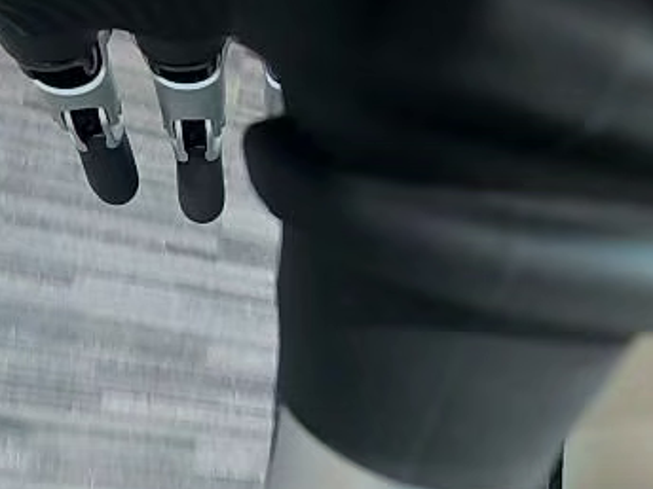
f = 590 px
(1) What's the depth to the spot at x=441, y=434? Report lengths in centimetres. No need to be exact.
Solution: 7 cm
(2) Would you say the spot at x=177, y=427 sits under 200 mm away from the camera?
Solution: no
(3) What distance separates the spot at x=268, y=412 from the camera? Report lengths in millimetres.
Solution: 607 mm
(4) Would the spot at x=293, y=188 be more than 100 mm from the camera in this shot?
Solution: no
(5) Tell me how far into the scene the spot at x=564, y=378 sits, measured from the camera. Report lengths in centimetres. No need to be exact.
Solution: 7 cm
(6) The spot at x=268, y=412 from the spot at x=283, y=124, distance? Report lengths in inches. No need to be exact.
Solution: 23 in
